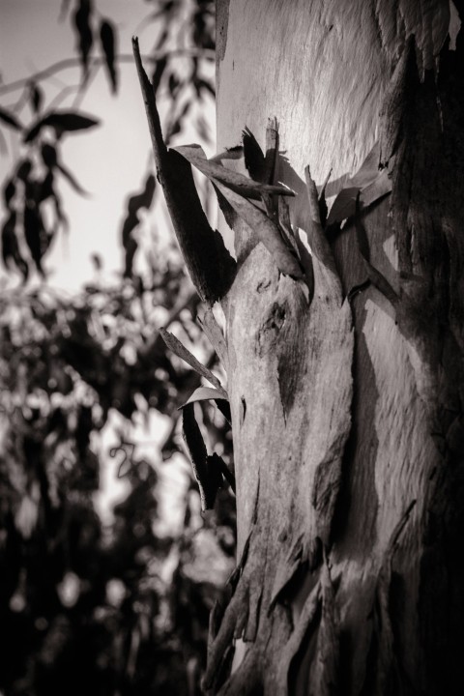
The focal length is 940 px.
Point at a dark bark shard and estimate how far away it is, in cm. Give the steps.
Position in the image: (187, 208)
Edges: (132, 40), (219, 299)
Size in the image = √((219 − 132)² + (299 − 40)²) = 273 px
Actual size ≈ 32.3 cm
Depth = focal length × actual size ÷ size in the image = 940 × 32.3 ÷ 273 = 111.2 cm
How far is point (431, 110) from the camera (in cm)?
102.6
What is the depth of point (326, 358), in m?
1.001
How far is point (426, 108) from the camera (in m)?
1.025
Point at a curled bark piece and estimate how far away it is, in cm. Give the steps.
Position in the image: (321, 246)
Edges: (305, 167), (331, 297)
Size in the image = √((331 − 305)² + (297 − 167)²) = 133 px
Actual size ≈ 14.4 cm
Depth = focal length × actual size ÷ size in the image = 940 × 14.4 ÷ 133 = 101.8 cm
